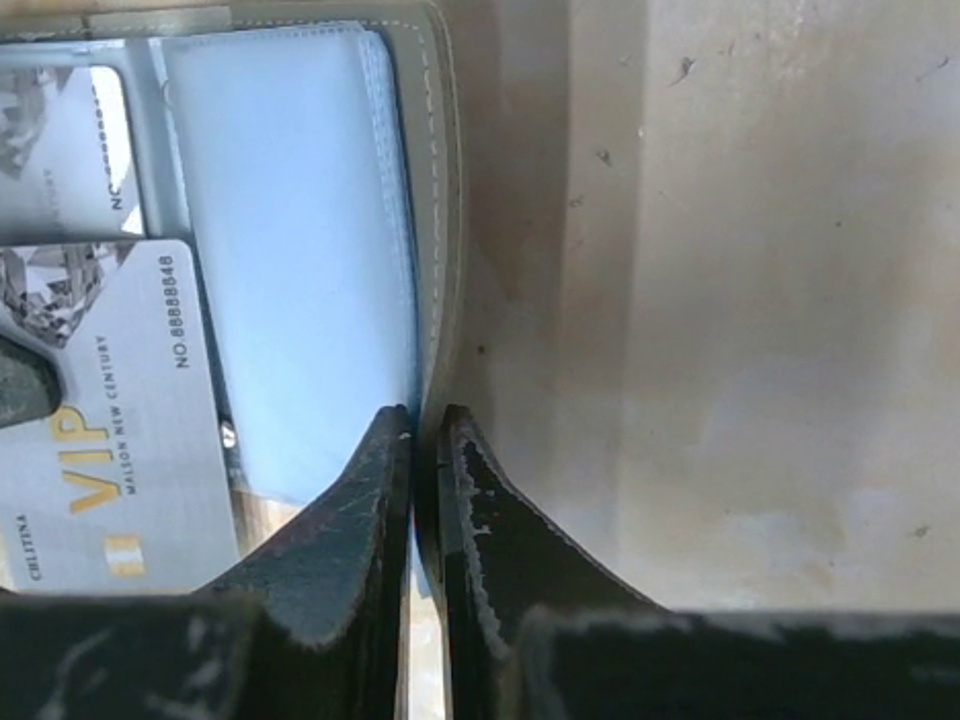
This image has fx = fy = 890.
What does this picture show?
A dark two-fingered gripper is pinching the edge of an open wallet or card holder with silvery cards on a worn, light brown surface.

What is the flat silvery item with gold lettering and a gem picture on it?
A VIP card

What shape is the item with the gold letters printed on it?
It is a flat rectangle with rounded corners.

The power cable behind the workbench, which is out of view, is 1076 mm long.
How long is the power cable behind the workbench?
The power cable is 1076 mm long.

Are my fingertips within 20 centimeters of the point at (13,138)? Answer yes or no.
Yes.

